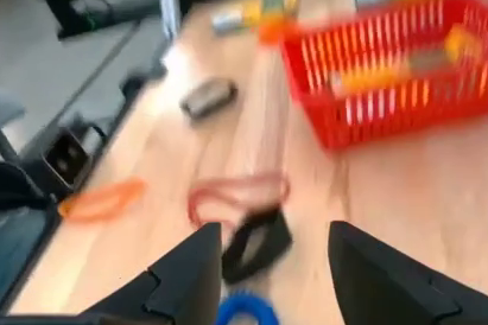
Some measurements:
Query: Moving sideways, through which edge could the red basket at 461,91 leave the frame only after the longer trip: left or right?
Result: left
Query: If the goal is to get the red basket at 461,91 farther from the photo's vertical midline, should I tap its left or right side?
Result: left
